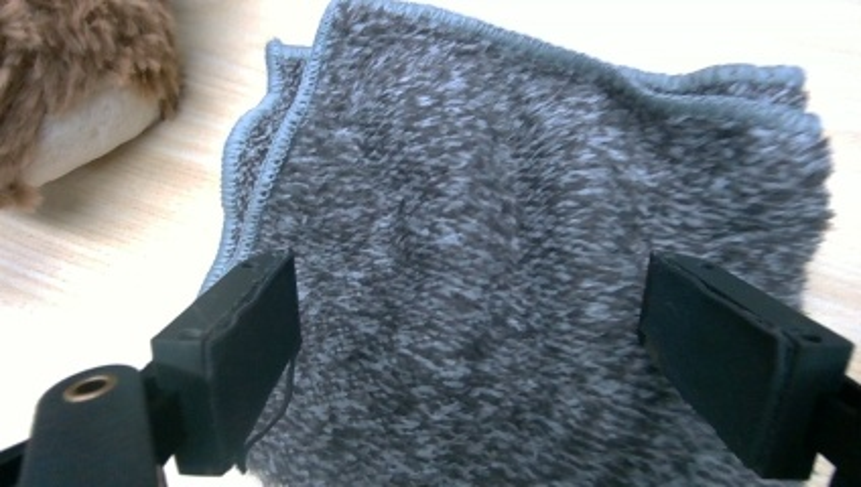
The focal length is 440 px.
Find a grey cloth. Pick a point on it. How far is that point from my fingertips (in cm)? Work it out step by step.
Where the fingertips would meet: at (464, 269), depth ≈ 11.2 cm
Grey cloth: at (508, 203), depth ≈ 11.5 cm
Ahead = object depth - fingertip depth = 11.5 - 11.2 = 0.3 cm
Right of the fingertips ≈ 1.2 cm
Down from the fingertips ≈ -1.7 cm
Straight-line distance = √(ahead² + right² + down²) = √(0.3² + 1.2² + (-1.7)²) = 2.1 cm
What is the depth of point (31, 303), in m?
0.14
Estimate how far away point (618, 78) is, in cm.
12.6
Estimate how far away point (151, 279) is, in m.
0.14
